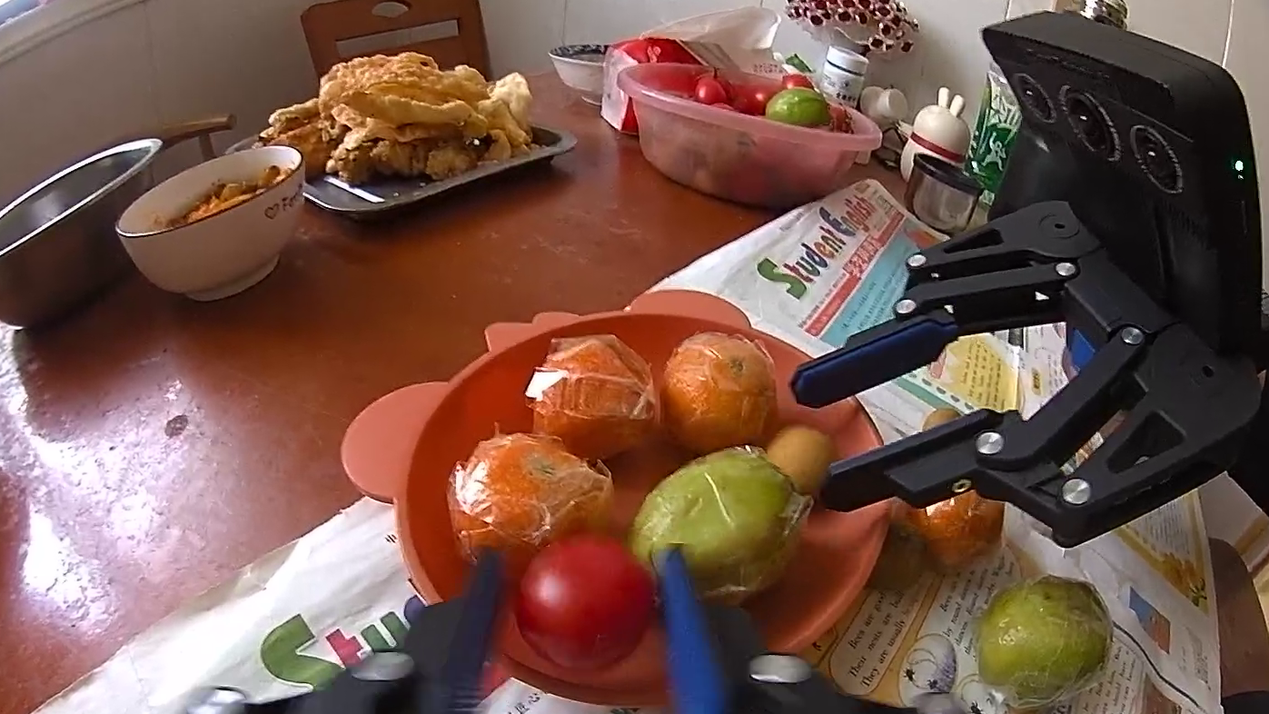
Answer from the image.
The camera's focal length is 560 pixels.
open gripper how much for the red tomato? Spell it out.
Three centimetres.
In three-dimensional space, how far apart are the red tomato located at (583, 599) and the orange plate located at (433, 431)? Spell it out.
Eight centimetres.
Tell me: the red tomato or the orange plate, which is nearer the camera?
The red tomato.
